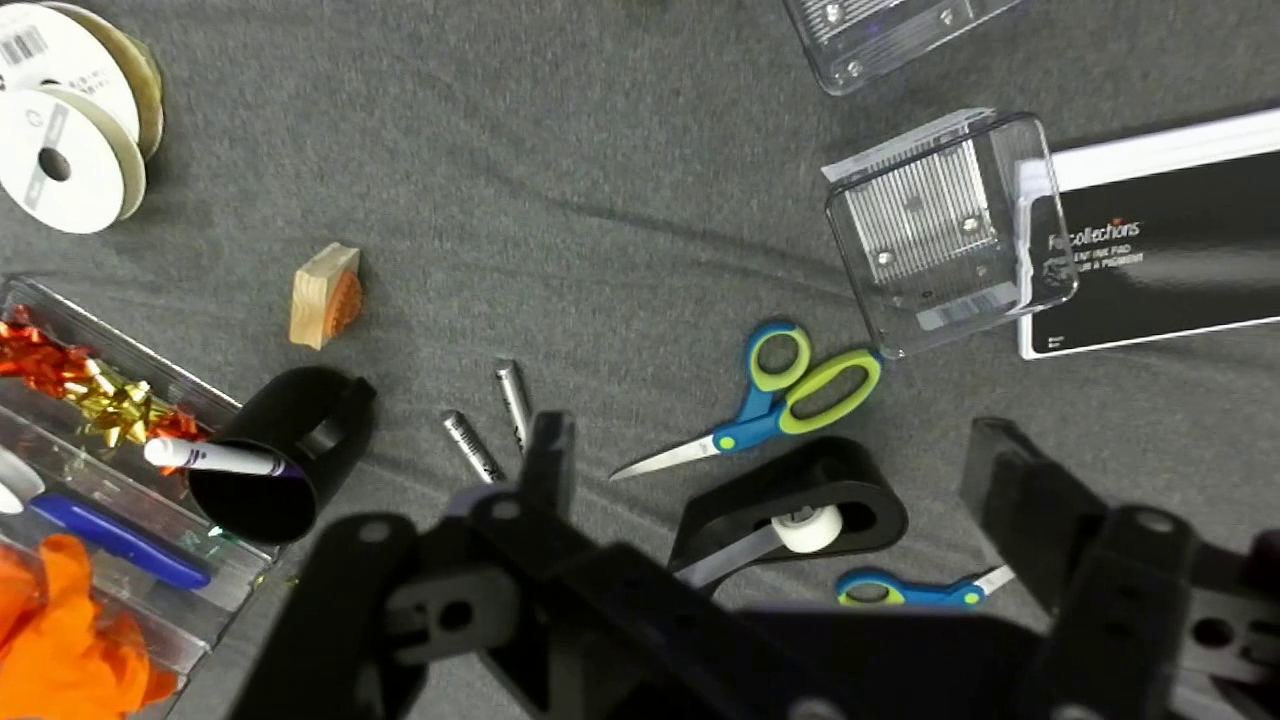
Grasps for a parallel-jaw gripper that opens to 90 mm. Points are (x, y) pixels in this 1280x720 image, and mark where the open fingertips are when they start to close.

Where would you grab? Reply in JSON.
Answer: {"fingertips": [[283, 280], [387, 300]]}

